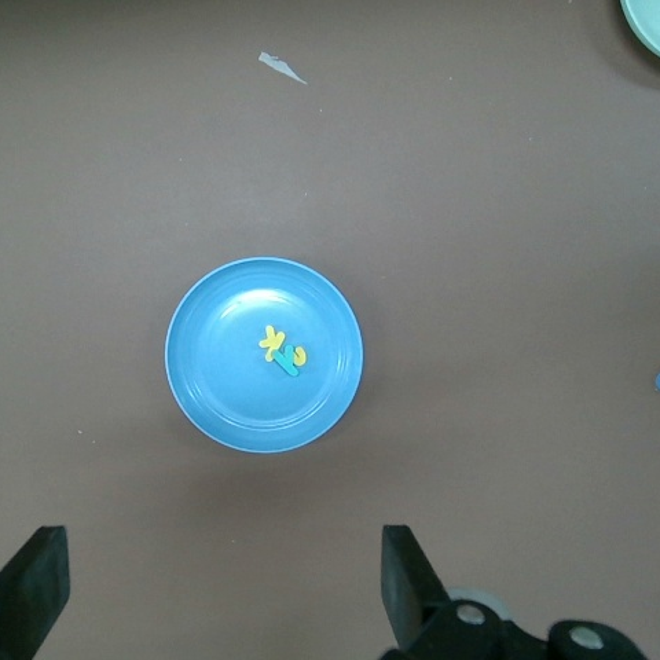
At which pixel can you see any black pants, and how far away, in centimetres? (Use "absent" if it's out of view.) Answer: absent
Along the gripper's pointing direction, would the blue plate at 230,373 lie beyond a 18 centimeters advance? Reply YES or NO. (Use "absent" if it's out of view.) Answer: YES
